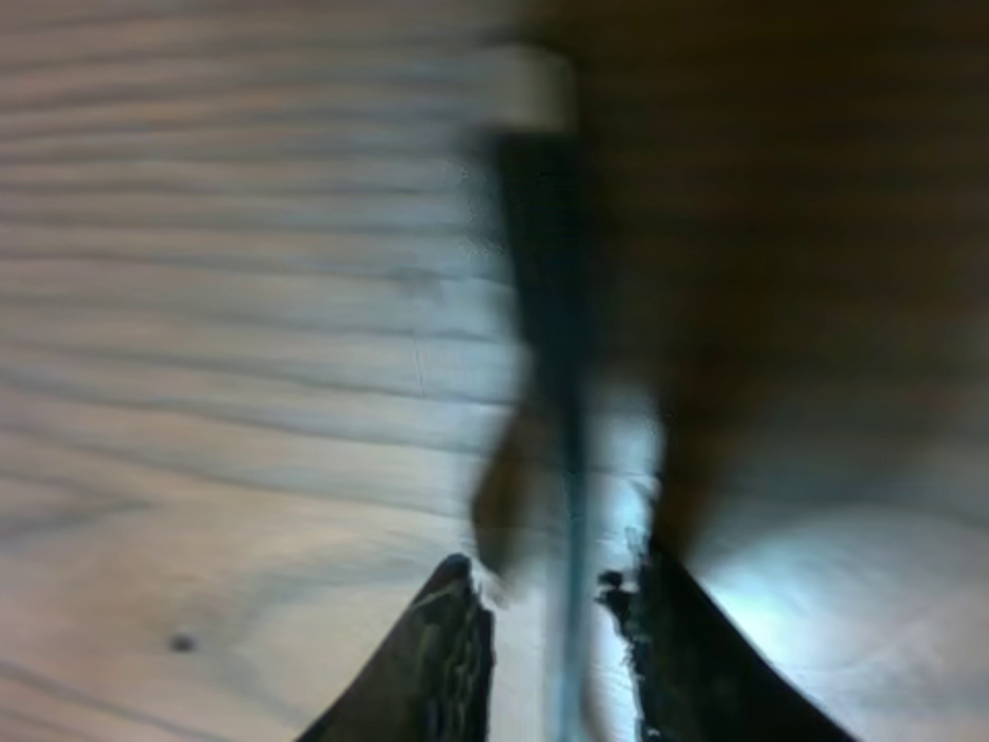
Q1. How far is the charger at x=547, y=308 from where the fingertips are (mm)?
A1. Around 45 millimeters

